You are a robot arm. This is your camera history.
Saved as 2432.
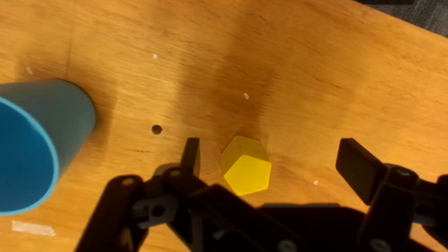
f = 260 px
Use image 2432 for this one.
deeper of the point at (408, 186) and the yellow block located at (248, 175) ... the yellow block located at (248, 175)
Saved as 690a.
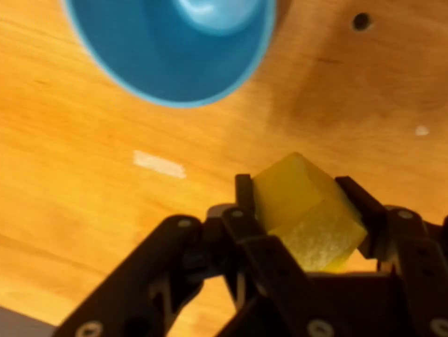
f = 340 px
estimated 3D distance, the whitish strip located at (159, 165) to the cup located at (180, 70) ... 11.1 cm
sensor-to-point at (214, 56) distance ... 18.6 cm
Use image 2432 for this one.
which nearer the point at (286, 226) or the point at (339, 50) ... the point at (286, 226)
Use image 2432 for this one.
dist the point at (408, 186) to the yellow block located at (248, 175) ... 11.3 cm
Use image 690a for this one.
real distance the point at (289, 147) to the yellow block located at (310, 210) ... 11.6 cm
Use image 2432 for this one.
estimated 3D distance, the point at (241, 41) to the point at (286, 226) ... 16.5 cm
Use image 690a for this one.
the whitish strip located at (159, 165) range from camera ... 27.2 cm
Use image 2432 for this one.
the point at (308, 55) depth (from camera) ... 21.5 cm
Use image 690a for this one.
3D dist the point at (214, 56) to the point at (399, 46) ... 10.2 cm
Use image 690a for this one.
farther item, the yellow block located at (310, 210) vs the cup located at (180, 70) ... the cup
